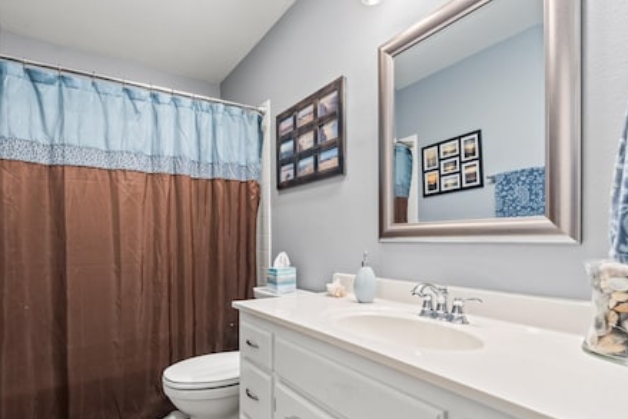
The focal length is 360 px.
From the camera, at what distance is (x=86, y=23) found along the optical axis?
205 centimetres

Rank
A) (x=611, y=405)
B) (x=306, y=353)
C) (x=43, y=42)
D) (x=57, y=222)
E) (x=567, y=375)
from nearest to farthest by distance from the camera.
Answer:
(x=611, y=405)
(x=567, y=375)
(x=306, y=353)
(x=57, y=222)
(x=43, y=42)

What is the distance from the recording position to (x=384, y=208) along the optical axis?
147cm

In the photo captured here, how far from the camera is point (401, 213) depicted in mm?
1416

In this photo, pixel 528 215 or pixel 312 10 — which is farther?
pixel 312 10

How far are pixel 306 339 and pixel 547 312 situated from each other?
637 mm

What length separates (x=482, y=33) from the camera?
122 centimetres

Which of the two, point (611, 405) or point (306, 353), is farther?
point (306, 353)

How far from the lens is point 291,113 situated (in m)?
2.05

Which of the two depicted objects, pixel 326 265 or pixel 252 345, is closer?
pixel 252 345

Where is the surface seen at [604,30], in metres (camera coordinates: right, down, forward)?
(0.69, -0.42, 0.96)

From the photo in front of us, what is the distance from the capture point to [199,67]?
2.62 m

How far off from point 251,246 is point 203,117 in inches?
33.1

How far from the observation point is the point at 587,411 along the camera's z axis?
0.53 metres

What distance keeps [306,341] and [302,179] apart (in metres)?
1.08

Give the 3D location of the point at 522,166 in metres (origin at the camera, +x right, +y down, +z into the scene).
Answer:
(0.59, -0.12, 1.10)

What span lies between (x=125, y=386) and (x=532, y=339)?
189 centimetres

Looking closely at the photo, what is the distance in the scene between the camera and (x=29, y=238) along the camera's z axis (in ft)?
5.16

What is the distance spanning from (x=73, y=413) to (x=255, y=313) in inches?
49.1

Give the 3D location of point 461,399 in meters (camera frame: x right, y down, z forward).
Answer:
(0.26, 0.34, 0.64)

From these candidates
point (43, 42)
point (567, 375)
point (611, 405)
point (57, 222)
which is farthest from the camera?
point (43, 42)

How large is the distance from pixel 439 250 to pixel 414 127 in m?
0.47

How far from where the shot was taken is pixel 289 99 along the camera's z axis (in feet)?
6.88
